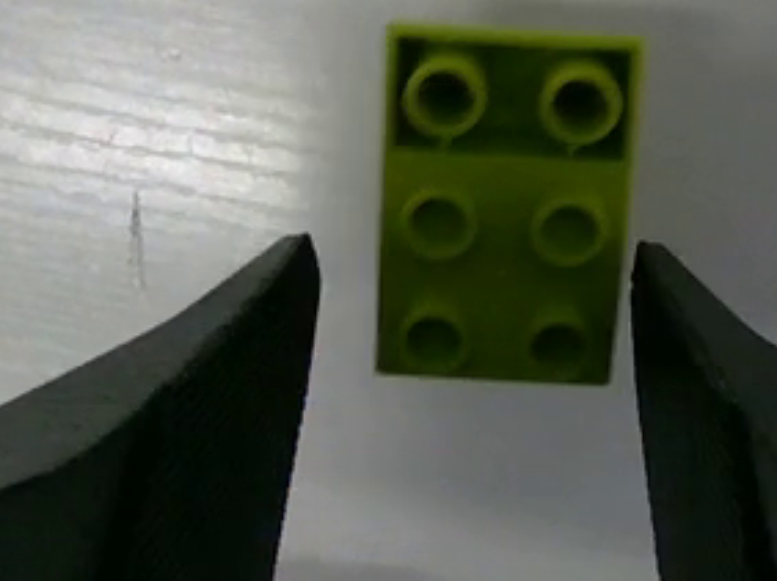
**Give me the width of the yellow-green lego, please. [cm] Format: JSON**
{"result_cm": 3.0}

